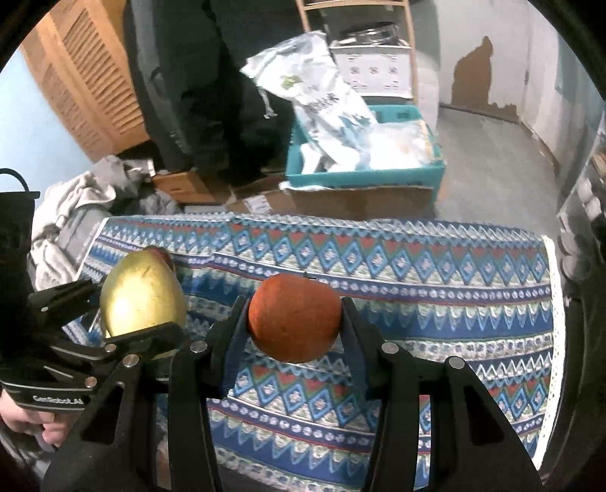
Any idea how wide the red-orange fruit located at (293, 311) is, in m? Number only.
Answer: 0.042
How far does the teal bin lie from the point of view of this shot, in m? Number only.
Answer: 0.415
